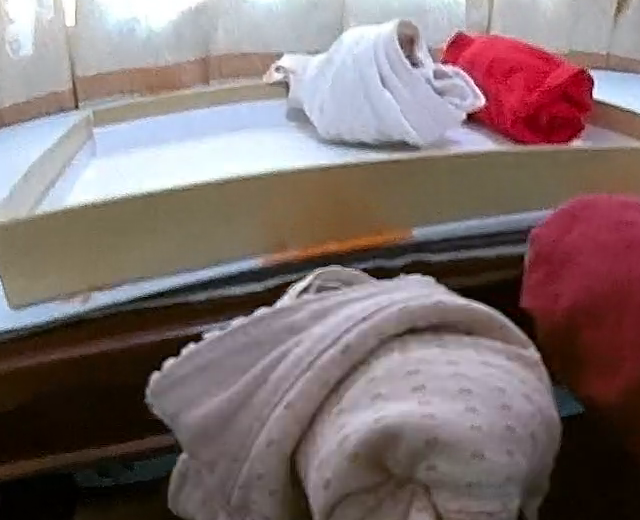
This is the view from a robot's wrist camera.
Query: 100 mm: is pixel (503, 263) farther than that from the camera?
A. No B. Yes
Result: B
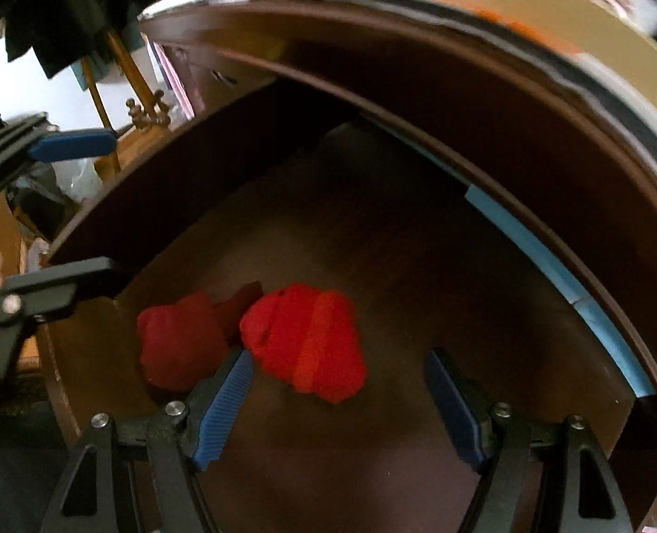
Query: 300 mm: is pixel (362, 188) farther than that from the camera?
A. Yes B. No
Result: B
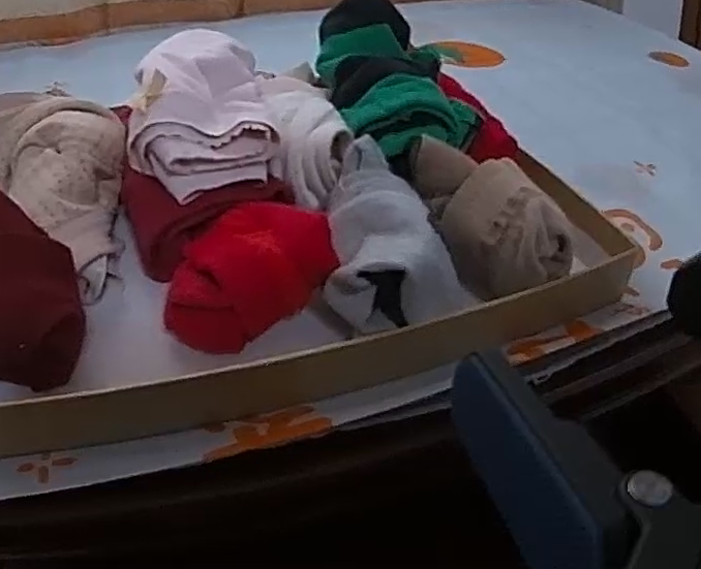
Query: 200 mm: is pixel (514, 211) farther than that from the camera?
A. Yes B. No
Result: A
